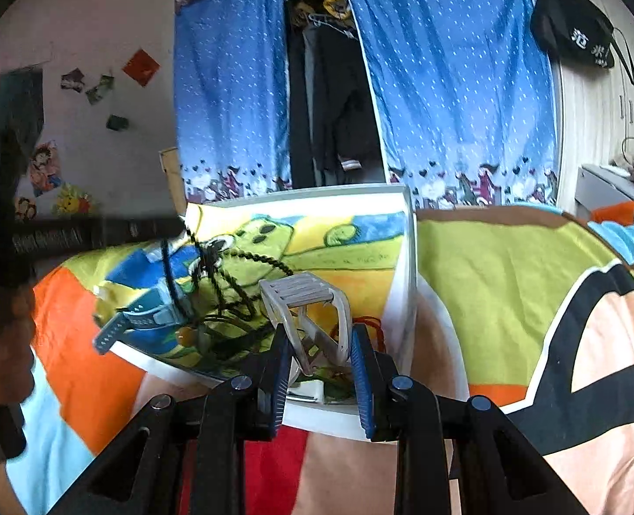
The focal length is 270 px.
The segment joining the bright patchwork bedspread at (x=513, y=274) and the blue watch at (x=141, y=318) has a length of three hundred fifty-one millimetres.
The image puts the bright patchwork bedspread at (x=513, y=274) at a depth of two hundred two millimetres.
Checking the white-rimmed tray at (x=408, y=274) against point (x=519, y=151), the farther from the camera turns out to be point (x=519, y=151).
Comparing point (x=392, y=427) with the blue watch at (x=141, y=318), the nearer to the camera is point (x=392, y=427).
The depth of point (x=298, y=91) is eight hundred eighty-two millimetres.
The scene depth at point (x=237, y=242) is three hundred forty-four millimetres.
